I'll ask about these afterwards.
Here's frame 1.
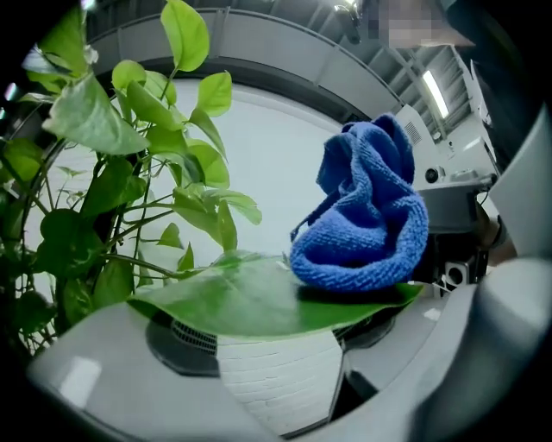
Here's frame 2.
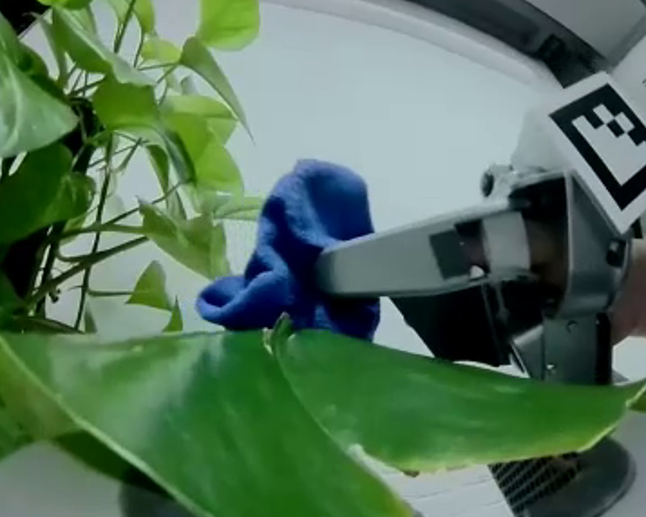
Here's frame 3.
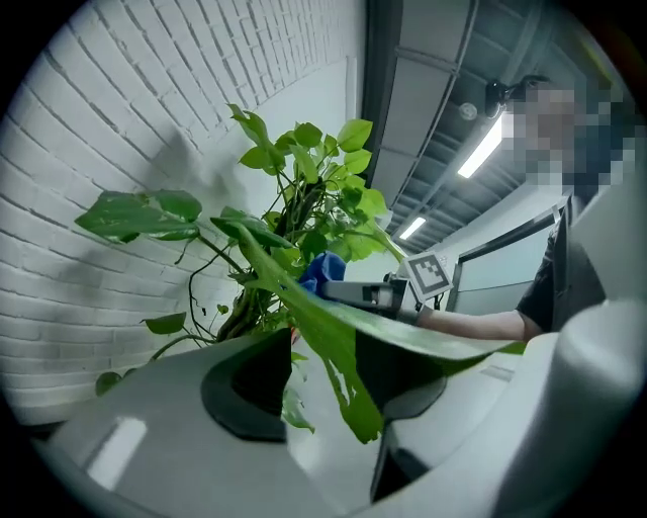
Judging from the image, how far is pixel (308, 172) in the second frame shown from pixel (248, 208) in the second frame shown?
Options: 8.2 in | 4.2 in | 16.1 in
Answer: 8.2 in
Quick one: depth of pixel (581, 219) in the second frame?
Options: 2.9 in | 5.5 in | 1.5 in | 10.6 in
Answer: 2.9 in
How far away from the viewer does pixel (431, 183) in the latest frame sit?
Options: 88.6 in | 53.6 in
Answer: 88.6 in
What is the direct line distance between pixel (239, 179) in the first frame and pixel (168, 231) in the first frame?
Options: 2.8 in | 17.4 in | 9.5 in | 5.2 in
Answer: 17.4 in
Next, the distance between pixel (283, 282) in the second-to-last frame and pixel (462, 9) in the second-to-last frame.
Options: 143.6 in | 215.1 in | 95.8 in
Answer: 95.8 in
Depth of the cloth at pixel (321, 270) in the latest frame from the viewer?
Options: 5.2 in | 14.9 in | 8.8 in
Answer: 8.8 in
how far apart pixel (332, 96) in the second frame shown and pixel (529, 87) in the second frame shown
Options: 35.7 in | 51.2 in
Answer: 51.2 in
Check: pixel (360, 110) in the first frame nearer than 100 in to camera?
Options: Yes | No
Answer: Yes
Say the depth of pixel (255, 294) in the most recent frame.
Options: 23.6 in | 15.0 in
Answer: 15.0 in
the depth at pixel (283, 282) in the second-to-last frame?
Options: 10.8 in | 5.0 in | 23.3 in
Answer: 5.0 in
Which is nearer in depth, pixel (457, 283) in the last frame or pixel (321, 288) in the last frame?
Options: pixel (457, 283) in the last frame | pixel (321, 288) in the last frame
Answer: pixel (321, 288) in the last frame
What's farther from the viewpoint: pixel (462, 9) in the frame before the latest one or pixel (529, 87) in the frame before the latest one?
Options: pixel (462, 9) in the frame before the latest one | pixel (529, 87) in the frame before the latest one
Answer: pixel (462, 9) in the frame before the latest one
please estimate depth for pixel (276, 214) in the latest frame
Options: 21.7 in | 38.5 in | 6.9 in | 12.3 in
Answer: 21.7 in
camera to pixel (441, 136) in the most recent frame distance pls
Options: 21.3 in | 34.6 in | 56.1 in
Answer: 56.1 in
